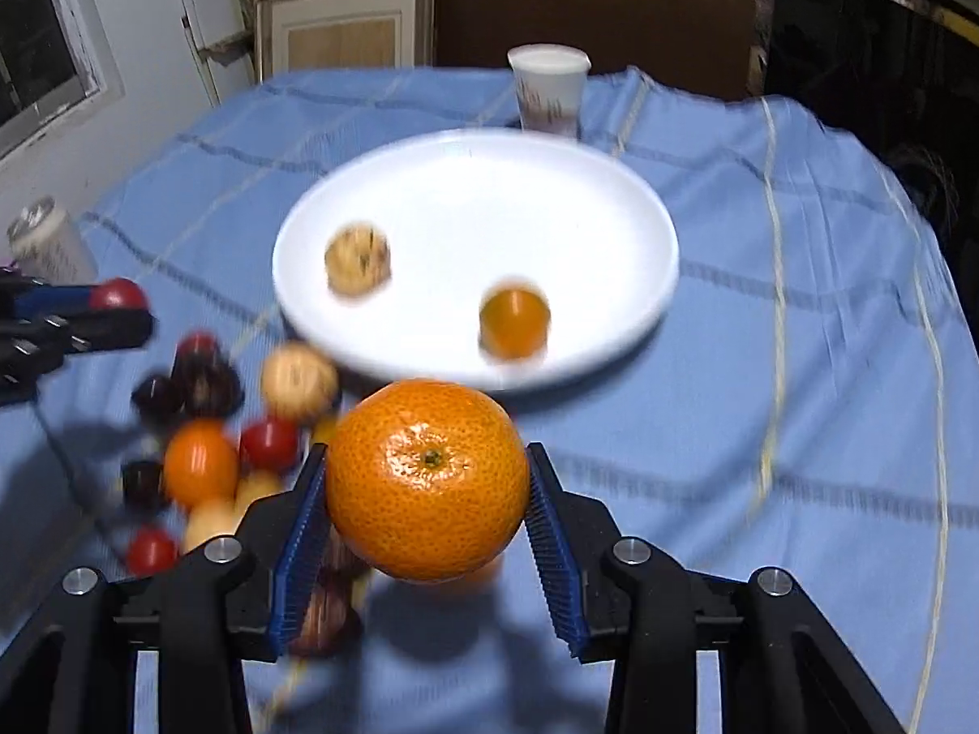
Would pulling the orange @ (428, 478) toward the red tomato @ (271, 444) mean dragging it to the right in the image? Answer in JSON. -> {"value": "no"}
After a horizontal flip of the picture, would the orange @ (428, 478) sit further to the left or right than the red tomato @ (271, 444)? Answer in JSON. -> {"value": "left"}
